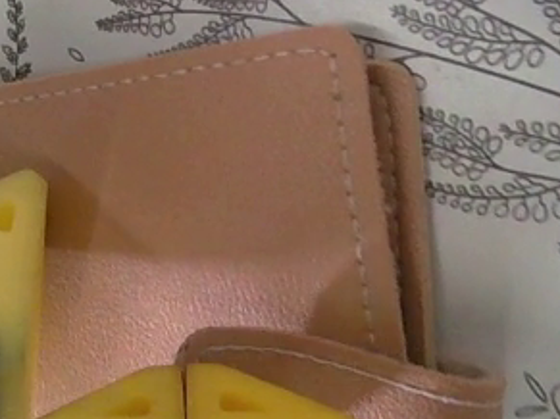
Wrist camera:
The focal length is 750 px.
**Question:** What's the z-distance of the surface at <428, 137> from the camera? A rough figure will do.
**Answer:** roughly 10 cm

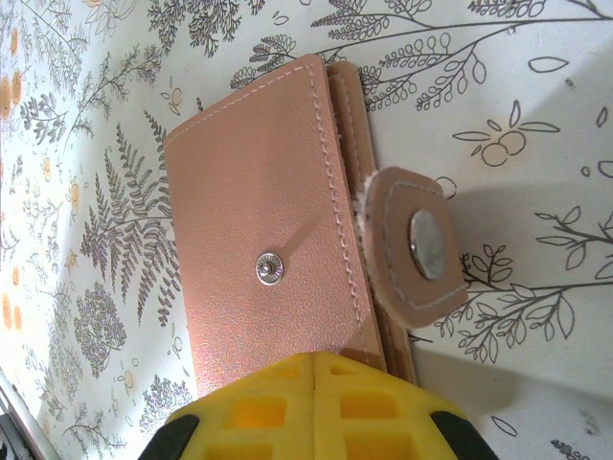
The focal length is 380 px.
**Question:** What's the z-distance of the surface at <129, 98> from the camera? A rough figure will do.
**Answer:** roughly 18 cm

